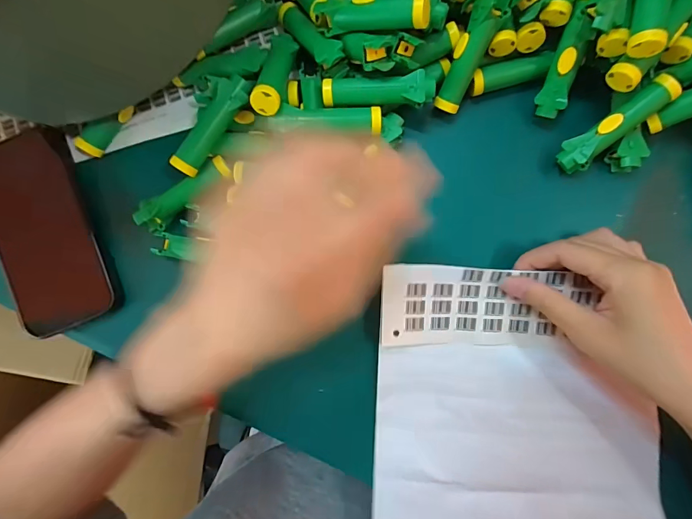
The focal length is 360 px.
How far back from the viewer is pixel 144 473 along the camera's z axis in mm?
501

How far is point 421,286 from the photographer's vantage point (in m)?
0.264

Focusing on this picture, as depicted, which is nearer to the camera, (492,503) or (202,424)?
(492,503)

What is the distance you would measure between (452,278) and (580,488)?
184 millimetres

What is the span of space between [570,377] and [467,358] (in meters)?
0.079

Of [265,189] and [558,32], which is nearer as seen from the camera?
[265,189]

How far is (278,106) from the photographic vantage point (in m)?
0.253

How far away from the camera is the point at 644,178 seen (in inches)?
10.47

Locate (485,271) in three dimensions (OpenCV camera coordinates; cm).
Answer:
(10.2, 0.8, 25.7)

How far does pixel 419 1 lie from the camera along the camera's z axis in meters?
0.226

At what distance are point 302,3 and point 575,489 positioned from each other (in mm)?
423

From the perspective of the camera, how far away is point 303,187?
15.5cm

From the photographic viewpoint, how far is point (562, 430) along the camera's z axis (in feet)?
0.880

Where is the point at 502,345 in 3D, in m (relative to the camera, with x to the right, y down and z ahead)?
(0.121, 0.066, 0.272)

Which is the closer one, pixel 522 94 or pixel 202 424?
pixel 522 94

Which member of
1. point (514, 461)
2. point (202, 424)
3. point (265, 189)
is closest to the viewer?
point (265, 189)

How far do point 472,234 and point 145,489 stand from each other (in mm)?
532

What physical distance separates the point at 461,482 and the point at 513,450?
0.151ft

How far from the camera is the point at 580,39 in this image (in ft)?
0.781

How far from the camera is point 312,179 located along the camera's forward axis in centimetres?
15.5

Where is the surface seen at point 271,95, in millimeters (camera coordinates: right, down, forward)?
(-49, -111, 247)

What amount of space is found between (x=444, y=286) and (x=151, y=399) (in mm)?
196

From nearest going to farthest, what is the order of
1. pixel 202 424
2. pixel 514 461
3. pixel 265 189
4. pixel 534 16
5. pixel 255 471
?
1. pixel 265 189
2. pixel 534 16
3. pixel 514 461
4. pixel 255 471
5. pixel 202 424
